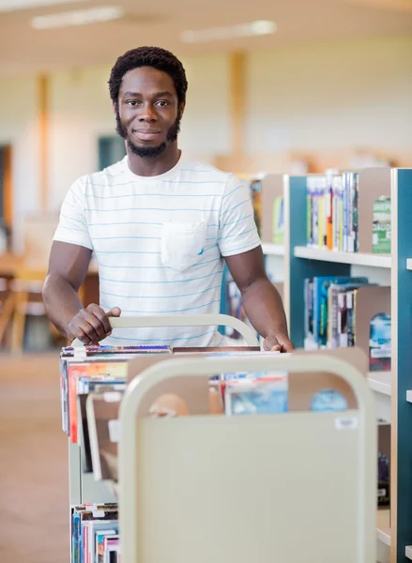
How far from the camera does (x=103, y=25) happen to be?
8.76 m

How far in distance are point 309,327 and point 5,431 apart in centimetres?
247

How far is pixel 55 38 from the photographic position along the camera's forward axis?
952cm

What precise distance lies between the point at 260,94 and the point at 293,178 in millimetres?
6768

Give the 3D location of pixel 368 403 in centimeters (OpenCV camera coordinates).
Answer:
(28, 21, 163)

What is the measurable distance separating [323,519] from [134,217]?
1.01 m

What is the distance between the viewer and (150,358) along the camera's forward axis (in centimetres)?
170

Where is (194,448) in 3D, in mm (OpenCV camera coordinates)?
(-19, 282, 1605)

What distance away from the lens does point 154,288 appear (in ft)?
7.86

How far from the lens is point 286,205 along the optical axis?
3.94 meters

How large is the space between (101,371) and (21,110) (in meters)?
11.2

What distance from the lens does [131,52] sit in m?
2.40

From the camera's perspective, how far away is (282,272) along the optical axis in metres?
4.57

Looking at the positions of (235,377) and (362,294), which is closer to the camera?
(235,377)

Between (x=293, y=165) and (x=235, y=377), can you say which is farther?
(x=293, y=165)

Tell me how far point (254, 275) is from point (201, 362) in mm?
917

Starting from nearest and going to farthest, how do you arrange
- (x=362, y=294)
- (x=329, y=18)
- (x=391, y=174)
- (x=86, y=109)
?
1. (x=391, y=174)
2. (x=362, y=294)
3. (x=329, y=18)
4. (x=86, y=109)

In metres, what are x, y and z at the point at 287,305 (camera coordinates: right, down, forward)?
(0.34, 0.10, 3.95)

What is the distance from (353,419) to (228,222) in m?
0.89

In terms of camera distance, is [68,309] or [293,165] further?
[293,165]

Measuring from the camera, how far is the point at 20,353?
28.8 feet

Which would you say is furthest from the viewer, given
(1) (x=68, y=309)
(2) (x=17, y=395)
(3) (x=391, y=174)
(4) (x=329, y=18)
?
(4) (x=329, y=18)

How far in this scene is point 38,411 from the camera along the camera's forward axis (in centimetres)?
622
